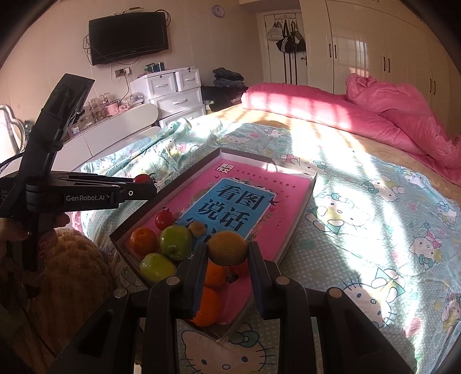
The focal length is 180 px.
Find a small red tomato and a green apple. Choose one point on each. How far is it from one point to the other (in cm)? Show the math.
Small red tomato: at (164, 220), depth: about 25.0 cm
Green apple: at (176, 242), depth: about 20.3 cm
Gap across the image: about 3.8 cm
Depth gap = 25.0 - 20.3 = 4.7 cm
Distance = sqrt(gap across the image^2 + depth gap^2) = sqrt(3.8^2 + 4.7^2) = 6.0 cm
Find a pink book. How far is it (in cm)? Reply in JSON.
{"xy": [277, 190], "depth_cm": 30.1}
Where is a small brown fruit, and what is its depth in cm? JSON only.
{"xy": [197, 229], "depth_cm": 23.4}
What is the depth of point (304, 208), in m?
0.231
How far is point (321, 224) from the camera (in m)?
0.242
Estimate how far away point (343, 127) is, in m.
0.554
